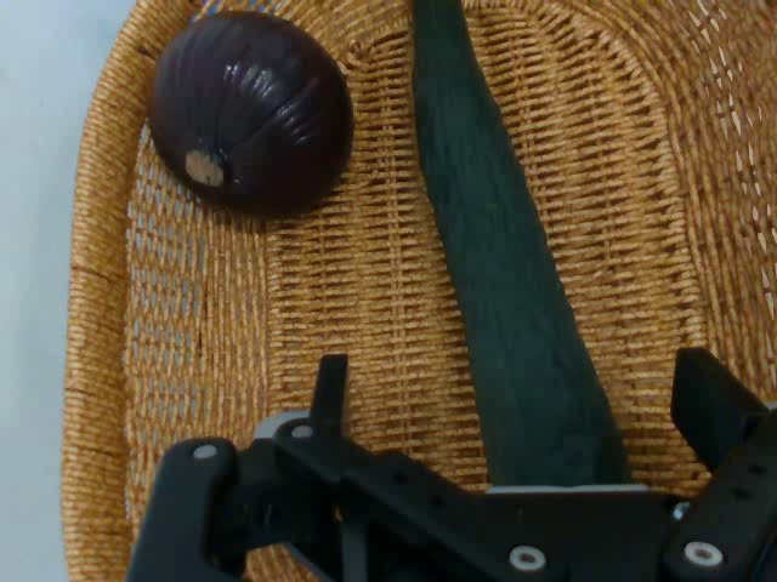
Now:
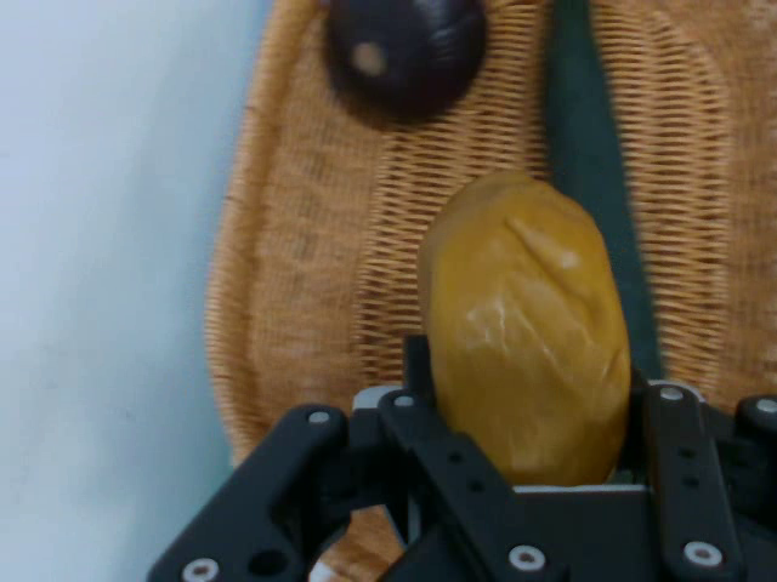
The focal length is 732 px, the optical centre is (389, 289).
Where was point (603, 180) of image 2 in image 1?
[515, 249]
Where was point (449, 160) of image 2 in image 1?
[346, 250]
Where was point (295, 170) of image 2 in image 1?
[164, 314]
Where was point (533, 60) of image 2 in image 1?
[413, 105]
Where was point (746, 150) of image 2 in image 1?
[694, 152]
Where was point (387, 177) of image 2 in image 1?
[282, 287]
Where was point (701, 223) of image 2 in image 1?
[661, 259]
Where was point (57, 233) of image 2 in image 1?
out of view
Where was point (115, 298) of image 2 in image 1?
[33, 490]
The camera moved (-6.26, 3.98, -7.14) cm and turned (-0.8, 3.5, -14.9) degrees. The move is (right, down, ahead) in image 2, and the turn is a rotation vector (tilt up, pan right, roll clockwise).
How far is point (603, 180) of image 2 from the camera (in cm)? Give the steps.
Same point in image 1: (515, 249)
Lens distortion: small
With the camera's turn undone = (515, 249) rotated by (0.8, -3.5, 14.9) degrees = (477, 267)
Shift in x = 477 - 603 = -126 px
Pixels from centre = 477 - 389 = 88 px
Depth = (focal length · move right - pixels from centre · move ahead) / shift = (732 · (-6.26) - 88 · (-7.14)) / (-126) = (-4582.32 - (-628.32)) / (-126) = -3954 / (-126) = 31.4 cm
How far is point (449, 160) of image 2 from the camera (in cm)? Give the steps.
Same point in image 1: (346, 250)
Lens distortion: small
With the camera's turn undone = (346, 250) rotated by (0.8, -3.5, 14.9) degrees = (314, 224)
Shift in x = 314 - 449 = -135 px
Pixels from centre = 314 - 389 = -75 px
Depth = (focal length · move right - pixels from centre · move ahead) / shift = (732 · (-6.26) - (-75) · (-7.14)) / (-135) = (-4582.32 - 535.5) / (-135) = -5117.82 / (-135) = 37.9 cm
